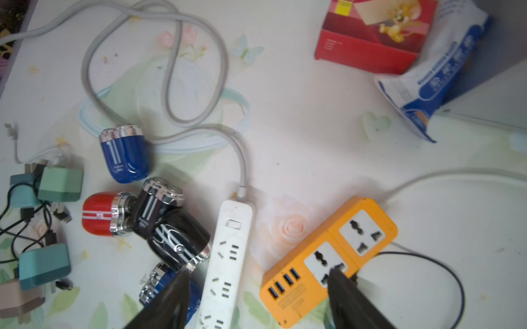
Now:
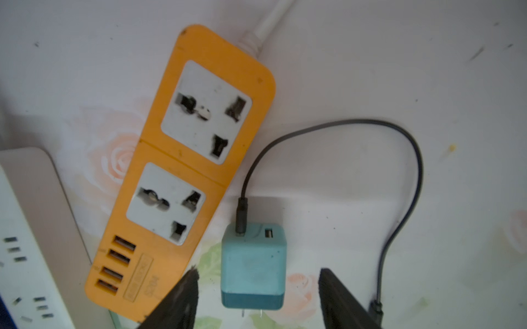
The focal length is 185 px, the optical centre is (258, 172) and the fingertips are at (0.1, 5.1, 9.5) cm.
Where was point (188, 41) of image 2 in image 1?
[365, 202]
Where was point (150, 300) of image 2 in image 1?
[292, 312]
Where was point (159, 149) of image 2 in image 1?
[334, 238]
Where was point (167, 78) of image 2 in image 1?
[350, 211]
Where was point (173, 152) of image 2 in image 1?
[340, 242]
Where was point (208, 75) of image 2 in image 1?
[369, 218]
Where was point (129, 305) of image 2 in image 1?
[279, 310]
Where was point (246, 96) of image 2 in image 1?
[383, 232]
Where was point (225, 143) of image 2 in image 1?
[366, 247]
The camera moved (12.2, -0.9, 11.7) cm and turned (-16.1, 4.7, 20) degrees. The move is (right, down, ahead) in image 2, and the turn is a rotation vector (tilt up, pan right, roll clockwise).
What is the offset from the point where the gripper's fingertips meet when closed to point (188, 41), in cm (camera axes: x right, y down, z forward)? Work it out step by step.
Same point in image 1: (365, 202)
Lens distortion: small
Corrected for the turn = (365, 202) rotated by (16.1, -4.7, -20) degrees = (343, 115)
Shift in x = 343 - 188 = 155 px
Pixels from centre = 343 - 258 = 85 px
Depth = (focal length * move right - pixels from centre * move ahead) / shift = (185 * 12.2 - 85 * 11.7) / 155 = (2257 - 994.5) / 155 = 1262.5 / 155 = 8.1 cm
Right of the camera: about -3.1 cm
Down from the camera: about -5.3 cm
From the fingertips = (right, down, depth) - fingertips = (-3.1, -5.3, 8.1) - (0.1, 5.1, 9.5) = (-3.2, -10.4, -1.4) cm
Between the fingers? no
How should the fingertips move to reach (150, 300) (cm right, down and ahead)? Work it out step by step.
Same point in image 1: (292, 312)
Lens distortion: small
Corrected for the turn = (292, 312) rotated by (16.1, -4.7, -20) degrees = (304, 229)
Shift in x = 304 - 150 = 154 px
Pixels from centre = 304 - 258 = 46 px
Depth = (focal length * move right - pixels from centre * move ahead) / shift = (185 * 12.2 - 46 * 11.7) / 154 = (2257 - 538.2) / 154 = 1718.8 / 154 = 11.2 cm
Right of the camera: about -6.6 cm
Down from the camera: about 7.3 cm
From the fingertips = (right, down, depth) - fingertips = (-6.6, 7.3, 11.2) - (0.1, 5.1, 9.5) = (-6.7, 2.2, 1.7) cm
Between the fingers? no
